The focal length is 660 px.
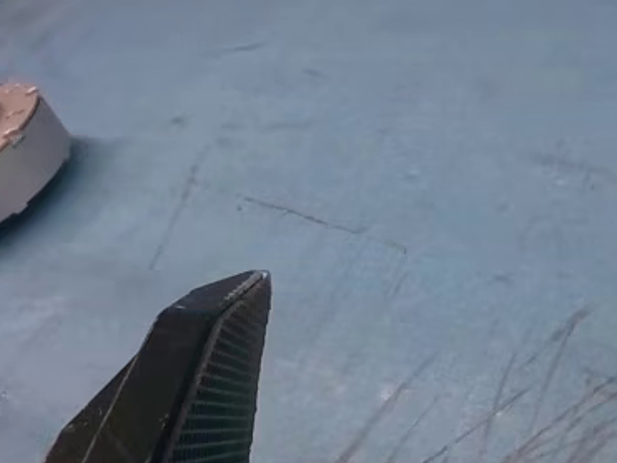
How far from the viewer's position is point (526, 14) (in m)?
0.282

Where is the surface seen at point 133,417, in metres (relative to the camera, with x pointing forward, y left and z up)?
(0.070, 0.018, -0.019)

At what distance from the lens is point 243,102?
1.019 feet

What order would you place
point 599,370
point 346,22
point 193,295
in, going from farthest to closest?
point 346,22
point 599,370
point 193,295

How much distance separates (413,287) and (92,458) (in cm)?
13.8

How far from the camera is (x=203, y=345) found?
79 mm

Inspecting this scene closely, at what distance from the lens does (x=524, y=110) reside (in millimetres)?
235

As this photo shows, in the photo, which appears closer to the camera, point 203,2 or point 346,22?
point 346,22

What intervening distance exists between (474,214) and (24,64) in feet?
1.167

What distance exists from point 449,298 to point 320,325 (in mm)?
39

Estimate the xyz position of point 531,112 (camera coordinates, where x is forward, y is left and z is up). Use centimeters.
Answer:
(23.3, -8.2, 4.3)

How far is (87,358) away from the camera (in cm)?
22.2

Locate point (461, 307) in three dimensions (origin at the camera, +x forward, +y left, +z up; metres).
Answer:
(0.183, -0.044, -0.021)

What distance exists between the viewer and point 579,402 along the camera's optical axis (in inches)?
5.93

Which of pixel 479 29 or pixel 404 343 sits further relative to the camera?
pixel 479 29

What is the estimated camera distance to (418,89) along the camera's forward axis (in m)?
0.269

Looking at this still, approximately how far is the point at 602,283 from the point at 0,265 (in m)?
0.231

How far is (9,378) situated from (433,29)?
0.225 metres

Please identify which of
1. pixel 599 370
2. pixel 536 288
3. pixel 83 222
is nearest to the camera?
pixel 599 370

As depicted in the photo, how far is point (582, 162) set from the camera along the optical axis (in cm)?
20.5

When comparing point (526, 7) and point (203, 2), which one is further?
point (203, 2)

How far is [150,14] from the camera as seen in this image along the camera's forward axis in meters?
0.438

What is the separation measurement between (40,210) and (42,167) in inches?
0.85
